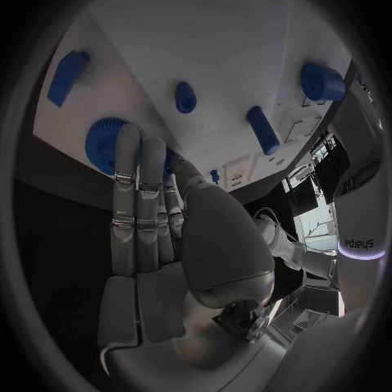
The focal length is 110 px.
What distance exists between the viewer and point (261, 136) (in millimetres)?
83

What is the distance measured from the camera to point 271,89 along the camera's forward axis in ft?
0.222

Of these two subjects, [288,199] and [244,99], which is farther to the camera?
[288,199]

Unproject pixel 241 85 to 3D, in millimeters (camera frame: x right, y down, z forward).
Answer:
(36, -69, 65)

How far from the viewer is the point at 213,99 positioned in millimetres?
74

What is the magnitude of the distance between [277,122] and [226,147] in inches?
3.46

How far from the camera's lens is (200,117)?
0.087 meters

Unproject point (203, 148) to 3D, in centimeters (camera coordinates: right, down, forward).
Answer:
(0.9, -4.6, 12.8)

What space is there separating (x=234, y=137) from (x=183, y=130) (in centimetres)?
6.2

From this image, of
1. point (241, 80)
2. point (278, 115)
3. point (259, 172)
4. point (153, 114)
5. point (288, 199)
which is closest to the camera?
point (241, 80)

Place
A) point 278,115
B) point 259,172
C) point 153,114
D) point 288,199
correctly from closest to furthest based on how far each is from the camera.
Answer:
point 153,114
point 278,115
point 259,172
point 288,199

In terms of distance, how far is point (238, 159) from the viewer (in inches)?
7.35

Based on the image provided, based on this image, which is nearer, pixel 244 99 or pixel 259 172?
pixel 244 99

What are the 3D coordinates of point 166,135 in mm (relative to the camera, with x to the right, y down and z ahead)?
(-31, -52, 108)

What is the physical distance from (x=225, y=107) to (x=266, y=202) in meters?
1.568

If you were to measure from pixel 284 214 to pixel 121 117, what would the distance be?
67.51 inches

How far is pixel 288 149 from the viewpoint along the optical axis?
17.7cm

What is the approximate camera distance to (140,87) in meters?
0.060

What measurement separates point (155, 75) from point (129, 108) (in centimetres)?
3.8

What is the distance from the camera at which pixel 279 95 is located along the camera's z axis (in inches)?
3.32

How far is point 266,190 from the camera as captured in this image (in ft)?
1.786

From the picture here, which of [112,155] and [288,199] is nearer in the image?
[112,155]

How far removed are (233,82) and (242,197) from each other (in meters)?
0.455
